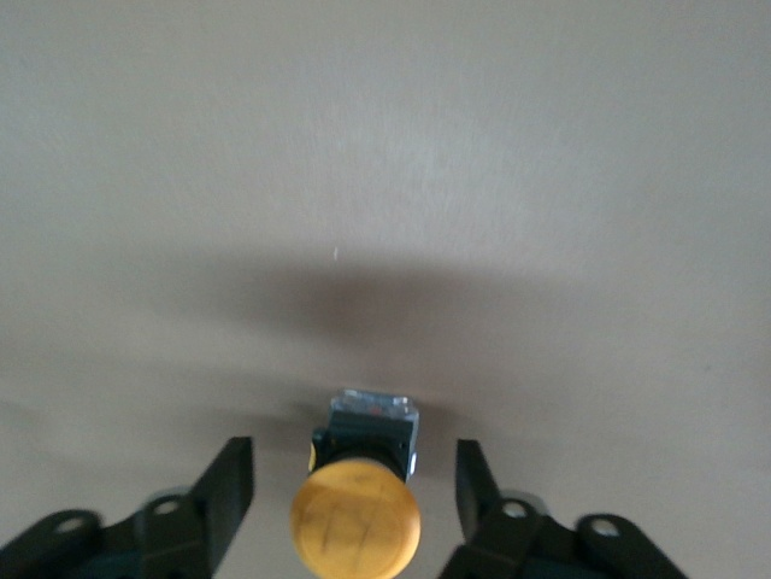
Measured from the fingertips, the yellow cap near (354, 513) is 32 millimeters away.
